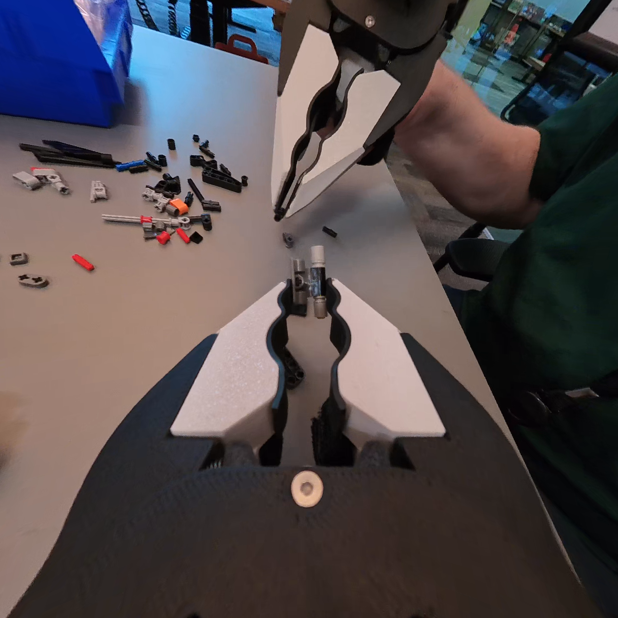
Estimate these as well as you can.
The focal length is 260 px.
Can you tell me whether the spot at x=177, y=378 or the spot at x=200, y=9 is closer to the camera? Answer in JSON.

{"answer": "spot at x=177, y=378"}

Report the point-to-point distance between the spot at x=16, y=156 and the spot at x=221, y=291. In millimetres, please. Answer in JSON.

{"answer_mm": 210}

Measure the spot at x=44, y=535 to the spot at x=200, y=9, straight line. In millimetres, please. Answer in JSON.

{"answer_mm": 1726}

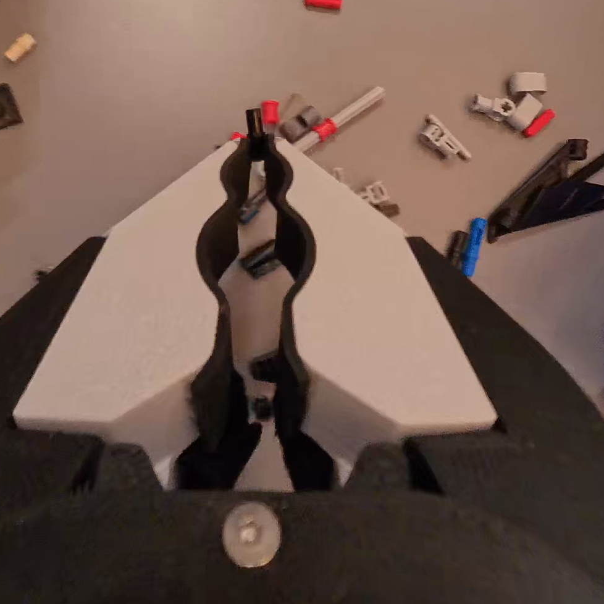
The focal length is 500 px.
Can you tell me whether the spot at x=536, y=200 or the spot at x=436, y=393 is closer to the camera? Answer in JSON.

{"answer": "spot at x=436, y=393"}

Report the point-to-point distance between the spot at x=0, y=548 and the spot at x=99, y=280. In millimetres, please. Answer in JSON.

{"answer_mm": 41}

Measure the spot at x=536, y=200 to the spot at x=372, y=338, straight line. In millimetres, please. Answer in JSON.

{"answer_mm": 158}

